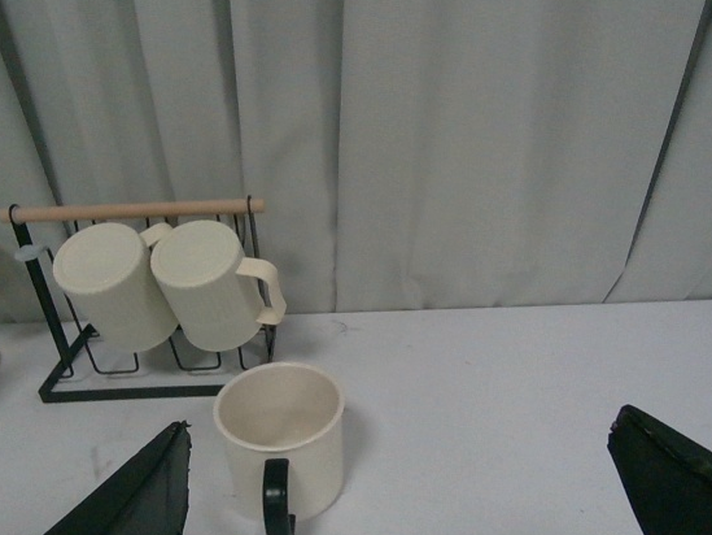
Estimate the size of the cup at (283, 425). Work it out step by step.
Actual size ~ 11.9 cm
Endpoints: (267, 363), (309, 518)
Size in the image = sqrt((309 - 267)**2 + (518 - 363)**2) = 161 px
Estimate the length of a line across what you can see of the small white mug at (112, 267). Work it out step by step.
Actual size ~ 11.1 cm
Endpoints: (110, 222), (118, 346)
Size in the image = sqrt((118 - 110)**2 + (346 - 222)**2) = 124 px
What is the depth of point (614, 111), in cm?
48.7
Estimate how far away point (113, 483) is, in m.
0.080
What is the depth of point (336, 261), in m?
0.587
